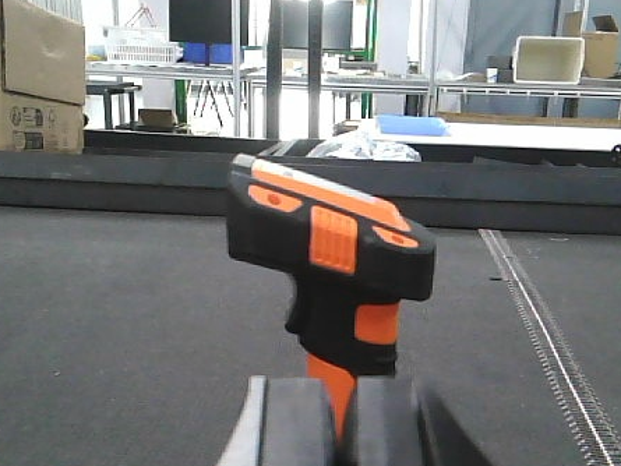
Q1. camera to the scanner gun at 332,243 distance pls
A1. around 30.3 cm

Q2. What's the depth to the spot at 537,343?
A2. around 58.1 cm

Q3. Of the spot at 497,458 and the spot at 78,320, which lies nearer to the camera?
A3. the spot at 497,458

